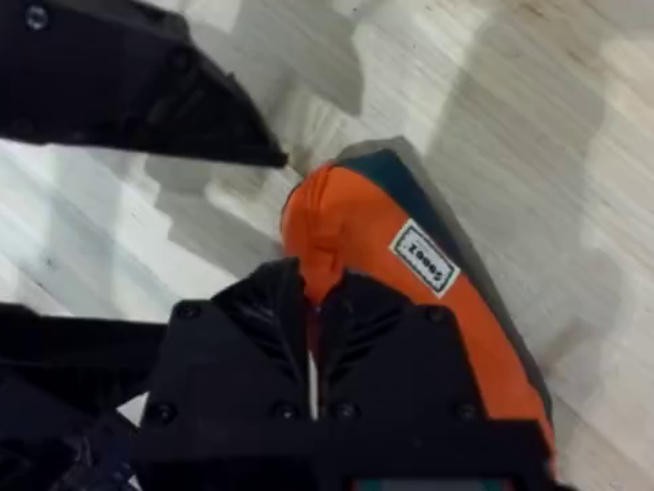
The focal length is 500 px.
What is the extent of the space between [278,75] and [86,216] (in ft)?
0.612

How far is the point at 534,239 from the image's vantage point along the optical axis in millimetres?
285

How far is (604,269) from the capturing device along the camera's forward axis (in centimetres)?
28.2

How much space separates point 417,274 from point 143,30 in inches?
6.16

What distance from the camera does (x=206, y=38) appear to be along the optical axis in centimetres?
29.0

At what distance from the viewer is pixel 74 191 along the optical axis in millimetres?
359

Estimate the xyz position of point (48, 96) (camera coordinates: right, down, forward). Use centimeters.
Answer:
(-7.7, -4.1, 13.5)

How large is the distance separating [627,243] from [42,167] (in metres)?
0.383

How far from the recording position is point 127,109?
0.472 feet

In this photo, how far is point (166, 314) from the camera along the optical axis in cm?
38.1

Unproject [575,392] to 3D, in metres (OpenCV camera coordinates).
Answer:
(0.153, 0.091, 0.315)

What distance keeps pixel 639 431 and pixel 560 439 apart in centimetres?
4.5

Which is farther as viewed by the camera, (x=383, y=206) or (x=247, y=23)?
(x=247, y=23)

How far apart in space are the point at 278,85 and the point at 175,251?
0.144 metres

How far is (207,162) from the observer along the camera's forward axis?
32.1 cm

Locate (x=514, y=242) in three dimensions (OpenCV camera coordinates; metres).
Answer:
(0.107, -0.002, 0.289)

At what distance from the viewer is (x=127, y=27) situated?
128 mm

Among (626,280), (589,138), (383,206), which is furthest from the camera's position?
(626,280)

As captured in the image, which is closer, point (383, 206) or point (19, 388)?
point (19, 388)

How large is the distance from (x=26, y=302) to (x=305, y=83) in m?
0.312

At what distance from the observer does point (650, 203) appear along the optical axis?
26.3 centimetres

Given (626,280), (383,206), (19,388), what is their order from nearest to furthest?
(19,388) → (383,206) → (626,280)

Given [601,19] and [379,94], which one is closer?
[601,19]
